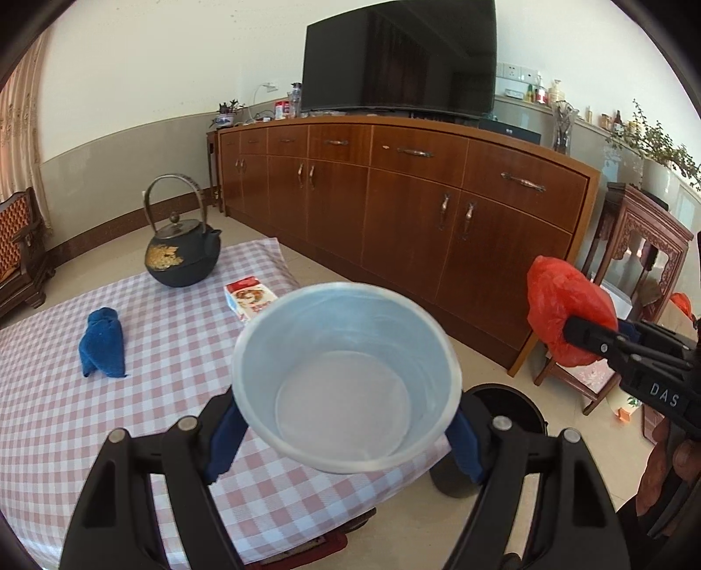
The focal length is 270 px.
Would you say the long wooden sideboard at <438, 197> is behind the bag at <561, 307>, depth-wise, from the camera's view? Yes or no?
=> yes
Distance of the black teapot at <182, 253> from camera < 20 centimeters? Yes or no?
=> no
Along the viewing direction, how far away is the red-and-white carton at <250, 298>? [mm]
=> 335 millimeters
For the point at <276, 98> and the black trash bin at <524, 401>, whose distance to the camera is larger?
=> the point at <276, 98>
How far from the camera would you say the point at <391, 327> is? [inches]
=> 4.7 inches
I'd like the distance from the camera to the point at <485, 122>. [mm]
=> 635 millimeters
